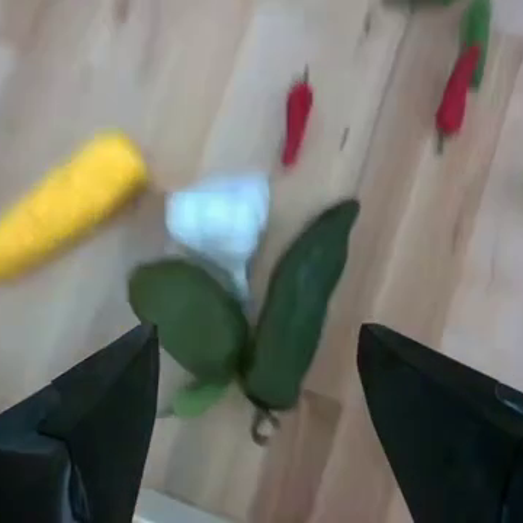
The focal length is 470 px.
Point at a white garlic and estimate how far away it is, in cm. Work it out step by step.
Location: (220, 220)
Edge pixels: (170, 236), (260, 236)
Apparent span = 260 - 170 = 90 px
True span: about 4.7 cm
Depth = focal length * true span / apparent span = 470 * 4.7 / 90 = 24.5 cm
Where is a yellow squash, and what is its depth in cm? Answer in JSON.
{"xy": [54, 208], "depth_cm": 25.3}
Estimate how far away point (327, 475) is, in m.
0.274
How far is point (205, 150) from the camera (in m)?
0.292
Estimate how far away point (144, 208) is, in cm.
28.8
